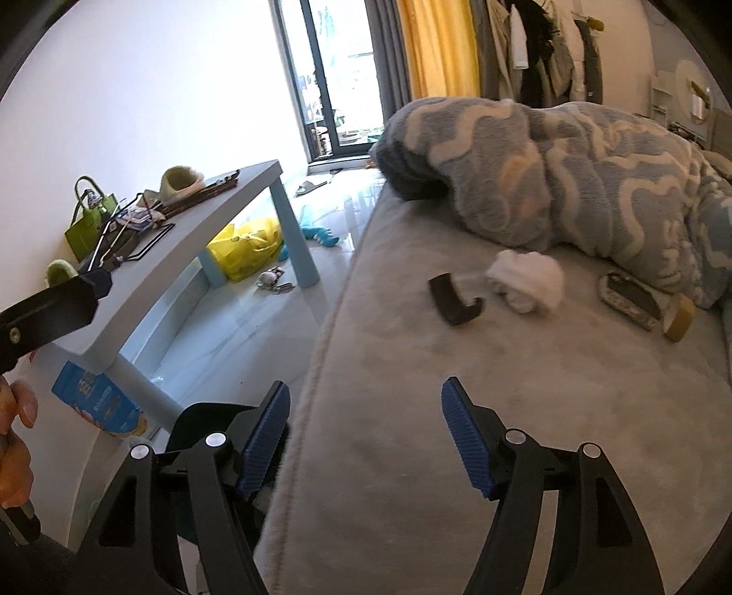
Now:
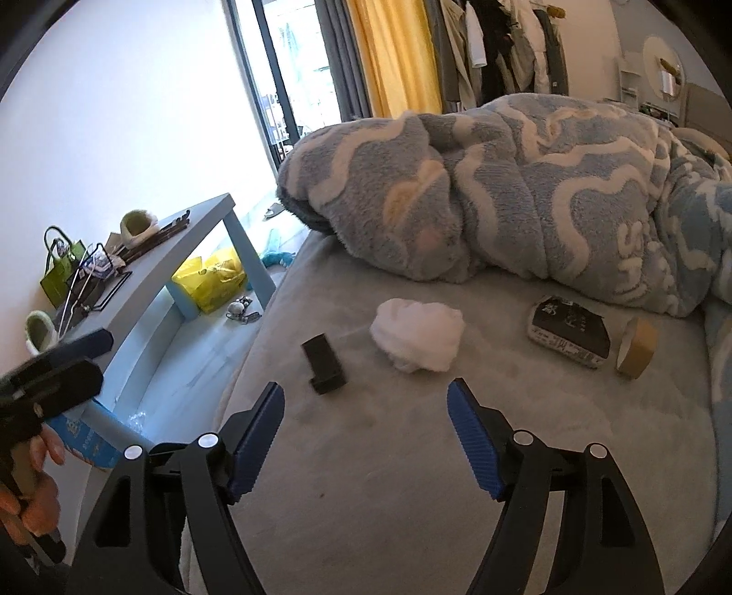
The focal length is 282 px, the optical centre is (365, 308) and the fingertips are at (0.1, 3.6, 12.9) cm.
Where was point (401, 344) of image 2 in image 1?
[530, 282]
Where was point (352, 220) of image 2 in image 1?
[474, 178]
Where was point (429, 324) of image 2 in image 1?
[548, 269]
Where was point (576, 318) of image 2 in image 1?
[634, 288]
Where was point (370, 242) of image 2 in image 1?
[483, 201]
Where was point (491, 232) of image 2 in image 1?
[574, 210]
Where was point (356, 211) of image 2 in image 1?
[478, 171]
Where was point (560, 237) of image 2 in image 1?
[624, 222]
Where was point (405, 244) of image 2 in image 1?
[511, 207]
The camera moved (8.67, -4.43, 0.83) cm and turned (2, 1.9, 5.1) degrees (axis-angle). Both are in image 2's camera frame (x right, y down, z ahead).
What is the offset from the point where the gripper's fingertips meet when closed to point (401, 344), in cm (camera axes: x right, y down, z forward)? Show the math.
Match in image 1: (530, 282)
Lens distortion: too large to triangulate
Depth by eye ~ 17.2 cm
Right of the camera = (x - centre x) * depth / focal length = (401 - 365) * 17.2 / 282 = 2.2 cm
Down from the camera = (y - centre y) * depth / focal length = (344 - 308) * 17.2 / 282 = 2.2 cm
From the fingertips = (right, down, depth) - fingertips = (2.2, 2.2, 17.2) - (0.1, 3.6, 12.9) = (2.1, -1.4, 4.3) cm
Would closing now pinch that exact spot? no
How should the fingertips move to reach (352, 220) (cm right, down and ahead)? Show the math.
Match in image 1: (474, 178)
Lens distortion: too large to triangulate
Depth by eye ~ 21.1 cm
Right of the camera ~ -1.0 cm
Down from the camera ~ -6.9 cm
From the fingertips = (right, down, depth) - fingertips = (-1.0, -6.9, 21.1) - (0.1, 3.6, 12.9) = (-1.1, -10.5, 8.2) cm
Would closing now pinch that exact spot? no
